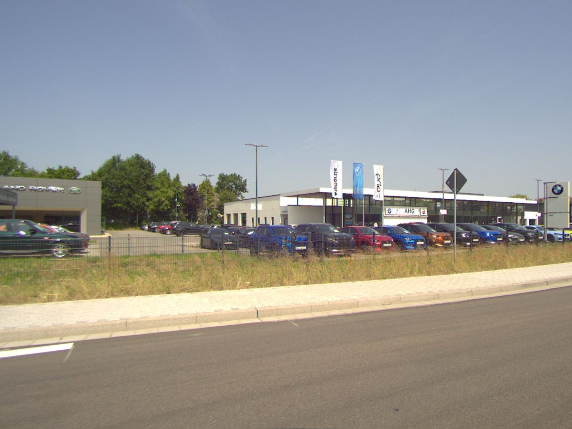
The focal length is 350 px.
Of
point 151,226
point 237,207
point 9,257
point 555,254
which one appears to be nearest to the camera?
point 555,254

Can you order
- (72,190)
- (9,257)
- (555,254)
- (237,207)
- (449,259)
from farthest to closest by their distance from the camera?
(237,207) > (72,190) > (9,257) > (555,254) > (449,259)

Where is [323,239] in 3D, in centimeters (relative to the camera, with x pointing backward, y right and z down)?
(-1055, 112, 72)

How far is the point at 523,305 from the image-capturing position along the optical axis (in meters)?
6.58

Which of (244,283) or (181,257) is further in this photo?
(181,257)

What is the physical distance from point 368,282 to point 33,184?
150ft

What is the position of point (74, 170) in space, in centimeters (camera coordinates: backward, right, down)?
(-7826, -4554, -909)

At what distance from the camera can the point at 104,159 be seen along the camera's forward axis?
80351 mm

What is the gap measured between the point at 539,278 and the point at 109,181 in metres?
83.8

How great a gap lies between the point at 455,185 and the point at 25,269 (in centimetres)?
1632

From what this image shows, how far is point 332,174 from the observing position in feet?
116

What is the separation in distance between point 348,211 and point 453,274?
51870mm

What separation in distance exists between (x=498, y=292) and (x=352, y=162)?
29109mm

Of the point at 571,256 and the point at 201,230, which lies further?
the point at 201,230

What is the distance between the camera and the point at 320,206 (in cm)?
5799

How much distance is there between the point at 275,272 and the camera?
28.7 feet

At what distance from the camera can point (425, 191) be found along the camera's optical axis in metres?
56.6

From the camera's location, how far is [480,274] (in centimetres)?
957

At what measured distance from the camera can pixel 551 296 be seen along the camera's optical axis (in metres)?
7.32

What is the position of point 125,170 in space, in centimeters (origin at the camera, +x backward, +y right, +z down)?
(-8013, -3553, -933)

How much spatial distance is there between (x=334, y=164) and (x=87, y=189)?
3037 centimetres

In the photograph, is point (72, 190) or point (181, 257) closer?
point (181, 257)

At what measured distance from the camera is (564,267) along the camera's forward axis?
11009mm
